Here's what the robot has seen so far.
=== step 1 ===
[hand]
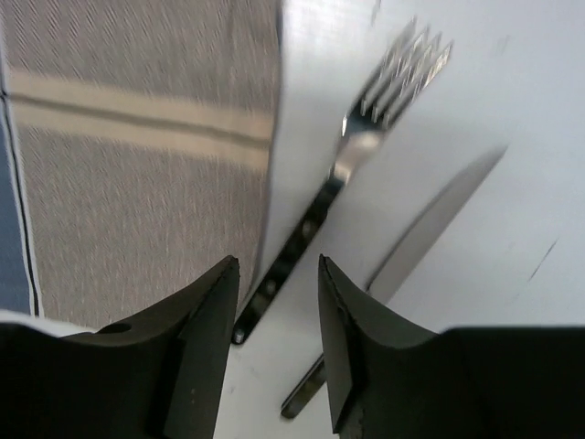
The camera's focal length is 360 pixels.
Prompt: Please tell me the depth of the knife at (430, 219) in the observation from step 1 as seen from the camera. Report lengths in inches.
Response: ~8.1 inches

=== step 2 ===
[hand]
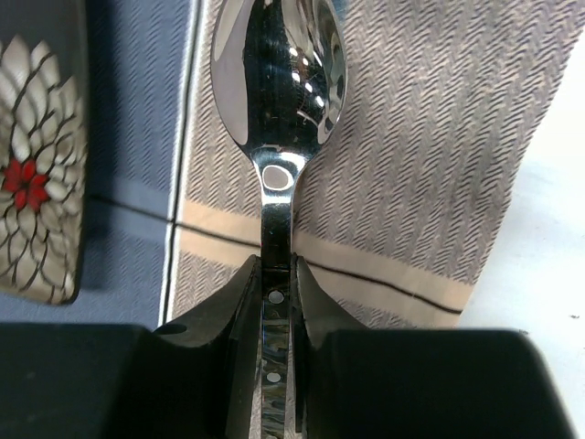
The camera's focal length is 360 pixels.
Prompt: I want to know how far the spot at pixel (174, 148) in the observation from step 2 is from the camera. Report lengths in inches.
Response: ~6.7 inches

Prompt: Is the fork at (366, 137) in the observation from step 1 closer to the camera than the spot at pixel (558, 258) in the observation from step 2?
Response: no

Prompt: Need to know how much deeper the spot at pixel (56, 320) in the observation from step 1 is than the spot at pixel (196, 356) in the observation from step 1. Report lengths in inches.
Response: ~6.5 inches

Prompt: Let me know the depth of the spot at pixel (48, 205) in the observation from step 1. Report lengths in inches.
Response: ~8.4 inches

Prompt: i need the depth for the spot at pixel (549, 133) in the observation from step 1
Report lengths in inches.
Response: ~7.2 inches

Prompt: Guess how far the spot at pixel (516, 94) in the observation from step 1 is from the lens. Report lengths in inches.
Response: ~7.0 inches

